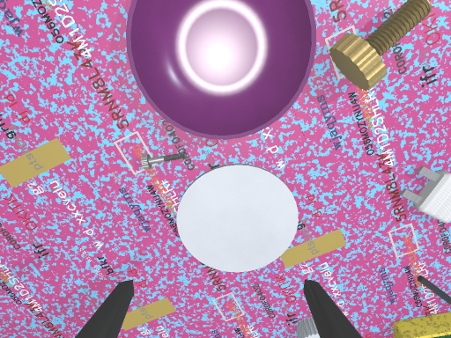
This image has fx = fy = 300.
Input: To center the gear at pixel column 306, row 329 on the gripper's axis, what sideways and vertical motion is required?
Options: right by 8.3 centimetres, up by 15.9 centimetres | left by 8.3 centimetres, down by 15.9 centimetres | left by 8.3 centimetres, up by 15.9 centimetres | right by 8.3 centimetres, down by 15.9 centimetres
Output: right by 8.3 centimetres, down by 15.9 centimetres
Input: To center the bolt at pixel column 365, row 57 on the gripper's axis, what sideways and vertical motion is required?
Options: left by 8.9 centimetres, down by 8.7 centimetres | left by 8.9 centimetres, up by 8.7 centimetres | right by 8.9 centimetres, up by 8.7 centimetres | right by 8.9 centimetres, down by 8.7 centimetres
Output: right by 8.9 centimetres, up by 8.7 centimetres
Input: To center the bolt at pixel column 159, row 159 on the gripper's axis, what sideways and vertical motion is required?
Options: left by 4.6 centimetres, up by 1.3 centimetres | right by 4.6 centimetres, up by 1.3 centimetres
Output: left by 4.6 centimetres, up by 1.3 centimetres
